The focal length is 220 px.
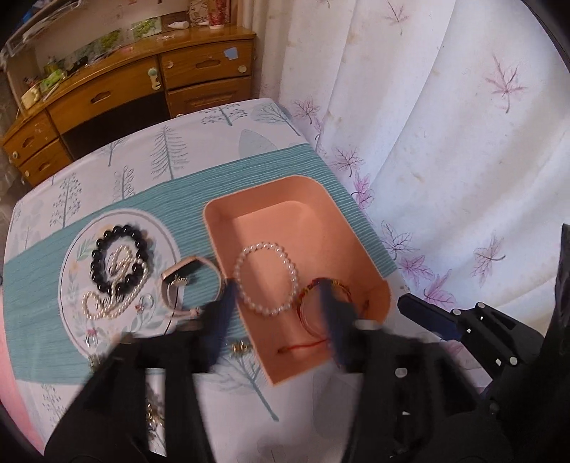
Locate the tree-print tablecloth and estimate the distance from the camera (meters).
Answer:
(228, 121), 0.348 meters

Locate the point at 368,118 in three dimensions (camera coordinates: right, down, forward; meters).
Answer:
(0.182, -0.216, 0.383)

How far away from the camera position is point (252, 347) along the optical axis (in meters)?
0.18

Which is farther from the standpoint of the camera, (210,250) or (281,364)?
(210,250)

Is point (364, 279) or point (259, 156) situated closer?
point (364, 279)

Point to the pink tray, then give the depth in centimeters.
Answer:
(221, 228), 22.9 centimeters

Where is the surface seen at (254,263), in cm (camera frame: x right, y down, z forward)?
(-2.6, 4.1, 22.6)

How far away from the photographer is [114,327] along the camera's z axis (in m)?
0.17

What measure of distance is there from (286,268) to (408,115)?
30.0 centimetres

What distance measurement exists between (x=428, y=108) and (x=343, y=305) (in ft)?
0.96

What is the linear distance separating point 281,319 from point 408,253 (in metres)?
0.32

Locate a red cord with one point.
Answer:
(303, 346)

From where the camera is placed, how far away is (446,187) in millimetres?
242

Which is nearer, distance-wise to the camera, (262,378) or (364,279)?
(262,378)

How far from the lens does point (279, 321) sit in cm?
19.8

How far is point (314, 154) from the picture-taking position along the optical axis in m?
0.32

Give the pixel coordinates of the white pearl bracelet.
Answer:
(265, 278)

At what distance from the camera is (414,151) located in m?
0.26

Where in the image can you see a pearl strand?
[114,296]

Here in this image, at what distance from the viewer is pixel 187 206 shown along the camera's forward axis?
255 mm

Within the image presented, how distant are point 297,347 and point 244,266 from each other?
0.10m

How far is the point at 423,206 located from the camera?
0.966 ft

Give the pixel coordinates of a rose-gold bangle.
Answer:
(189, 285)
